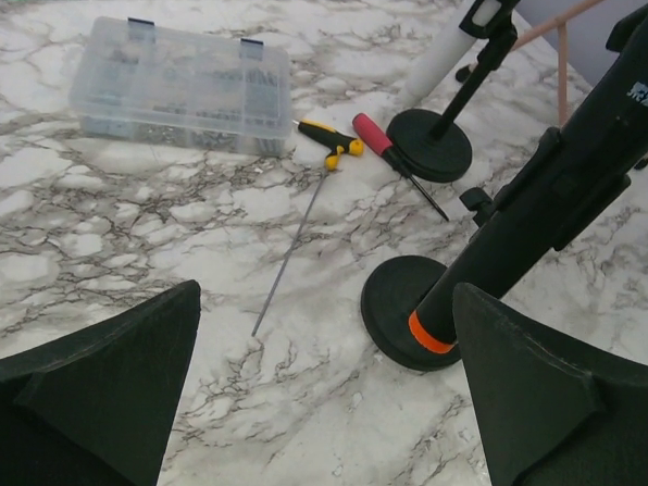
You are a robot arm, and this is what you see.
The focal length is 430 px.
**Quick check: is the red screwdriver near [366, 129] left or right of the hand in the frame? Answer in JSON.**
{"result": "right"}

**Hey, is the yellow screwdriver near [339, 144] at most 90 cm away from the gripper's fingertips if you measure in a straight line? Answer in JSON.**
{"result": true}

